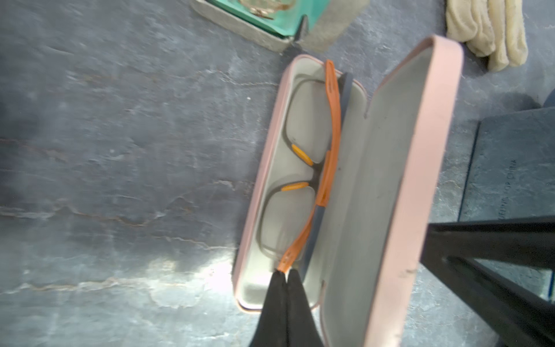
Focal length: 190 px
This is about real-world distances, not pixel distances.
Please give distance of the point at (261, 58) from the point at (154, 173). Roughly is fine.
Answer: 0.10 m
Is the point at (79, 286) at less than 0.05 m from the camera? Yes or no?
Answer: no
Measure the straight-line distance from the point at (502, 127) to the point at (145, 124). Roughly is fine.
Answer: 0.32 m
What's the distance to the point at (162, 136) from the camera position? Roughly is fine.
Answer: 0.12 m
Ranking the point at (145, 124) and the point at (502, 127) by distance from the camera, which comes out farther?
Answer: the point at (502, 127)
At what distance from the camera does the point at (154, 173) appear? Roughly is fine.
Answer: 0.12 m
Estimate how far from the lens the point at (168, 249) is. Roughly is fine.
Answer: 0.12 m
